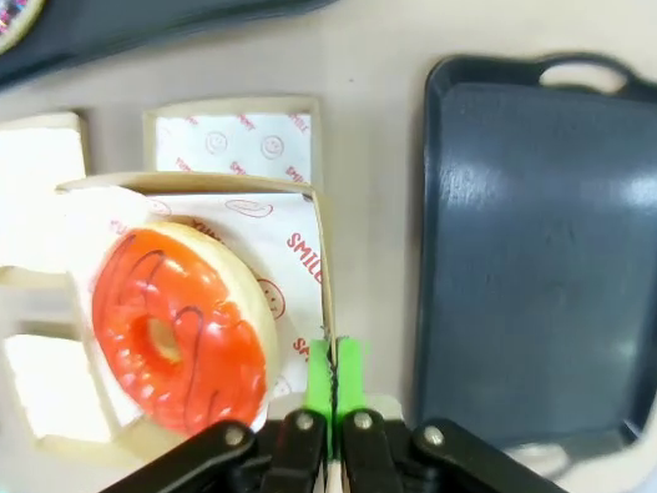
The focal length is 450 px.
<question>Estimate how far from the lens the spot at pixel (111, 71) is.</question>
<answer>It's roughly 32.9 centimetres from the lens.</answer>
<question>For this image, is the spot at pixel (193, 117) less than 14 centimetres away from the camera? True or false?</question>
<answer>false</answer>
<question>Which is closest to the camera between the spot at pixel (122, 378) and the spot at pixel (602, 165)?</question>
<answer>The spot at pixel (122, 378) is the nearer one.</answer>
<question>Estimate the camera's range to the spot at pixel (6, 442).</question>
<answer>43.1 centimetres or so.</answer>
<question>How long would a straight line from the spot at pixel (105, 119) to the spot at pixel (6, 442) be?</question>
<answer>They're about 42.7 centimetres apart.</answer>
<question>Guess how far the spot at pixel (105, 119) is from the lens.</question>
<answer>I'd say 33.9 centimetres.</answer>
